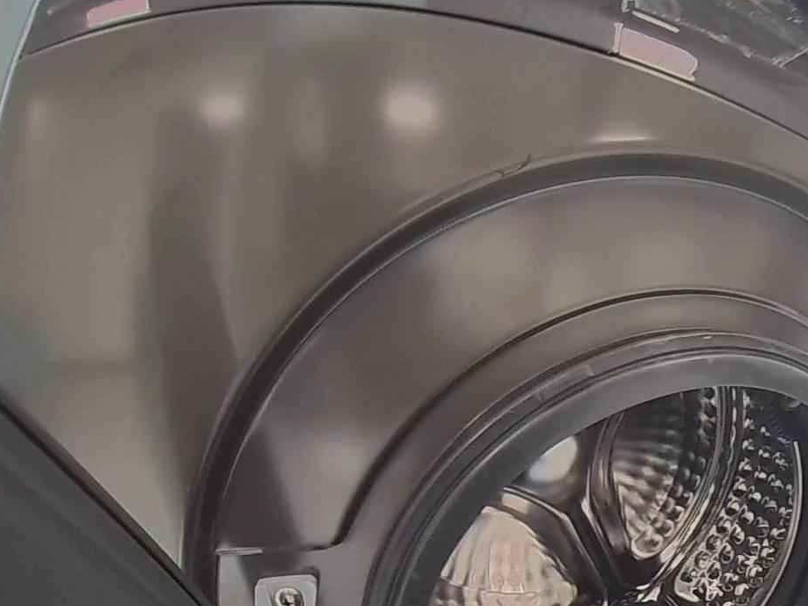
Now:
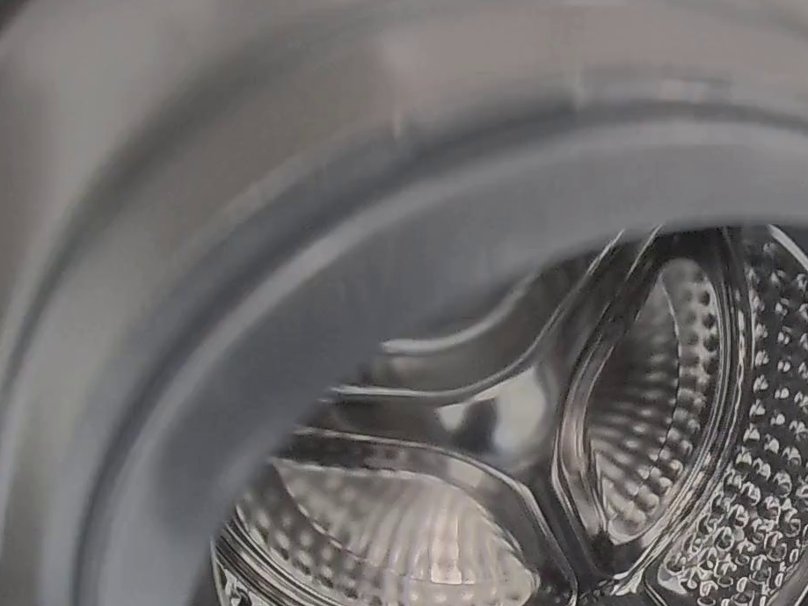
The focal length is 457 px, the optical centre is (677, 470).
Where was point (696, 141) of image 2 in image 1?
[637, 377]
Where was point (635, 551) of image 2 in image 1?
[654, 566]
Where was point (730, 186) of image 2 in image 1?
[653, 389]
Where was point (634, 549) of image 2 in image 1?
[653, 564]
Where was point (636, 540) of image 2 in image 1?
[655, 556]
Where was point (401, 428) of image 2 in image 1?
hidden
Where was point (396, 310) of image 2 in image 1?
[538, 453]
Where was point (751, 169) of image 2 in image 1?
[662, 380]
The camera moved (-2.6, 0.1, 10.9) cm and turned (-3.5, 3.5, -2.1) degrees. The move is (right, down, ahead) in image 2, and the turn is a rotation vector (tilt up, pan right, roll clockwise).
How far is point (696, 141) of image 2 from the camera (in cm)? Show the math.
In image 1: (637, 377)
Lens distortion: too large to triangulate
Depth by eye ≈ 5.6 cm
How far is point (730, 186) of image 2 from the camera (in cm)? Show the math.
In image 1: (653, 389)
Lens distortion: too large to triangulate
Depth by eye ≈ 6.2 cm
